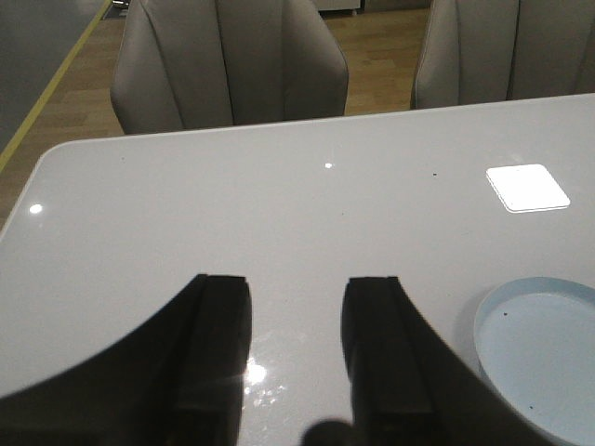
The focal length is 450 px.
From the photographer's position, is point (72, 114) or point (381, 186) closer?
point (381, 186)

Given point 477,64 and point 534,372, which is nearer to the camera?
point 534,372

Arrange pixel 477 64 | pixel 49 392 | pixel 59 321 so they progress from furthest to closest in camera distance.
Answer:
pixel 477 64, pixel 59 321, pixel 49 392

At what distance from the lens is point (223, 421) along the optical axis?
0.237 feet

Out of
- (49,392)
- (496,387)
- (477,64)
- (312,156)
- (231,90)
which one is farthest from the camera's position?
(231,90)

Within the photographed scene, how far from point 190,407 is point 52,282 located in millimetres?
576

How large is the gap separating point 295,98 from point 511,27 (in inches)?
18.80

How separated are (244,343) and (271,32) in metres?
0.99

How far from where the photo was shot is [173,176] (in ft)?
2.35

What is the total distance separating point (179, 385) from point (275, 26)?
1.00 m

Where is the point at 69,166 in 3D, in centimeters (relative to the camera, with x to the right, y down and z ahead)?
(-37.2, -5.8, 74.5)

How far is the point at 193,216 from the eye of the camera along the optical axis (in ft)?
2.13

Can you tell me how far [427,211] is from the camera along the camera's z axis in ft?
2.08

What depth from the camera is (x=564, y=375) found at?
0.45m

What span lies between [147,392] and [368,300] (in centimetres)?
5.3

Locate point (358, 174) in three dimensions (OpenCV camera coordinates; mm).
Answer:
(92, -43, 701)

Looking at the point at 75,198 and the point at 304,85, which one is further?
the point at 304,85

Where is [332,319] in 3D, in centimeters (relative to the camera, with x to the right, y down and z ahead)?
(3.8, 13.1, 51.1)

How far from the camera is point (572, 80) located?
3.152 feet

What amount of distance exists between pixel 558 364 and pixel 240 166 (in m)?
0.49

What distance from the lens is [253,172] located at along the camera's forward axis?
716 mm

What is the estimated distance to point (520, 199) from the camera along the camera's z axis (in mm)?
644

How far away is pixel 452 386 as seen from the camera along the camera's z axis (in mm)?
76
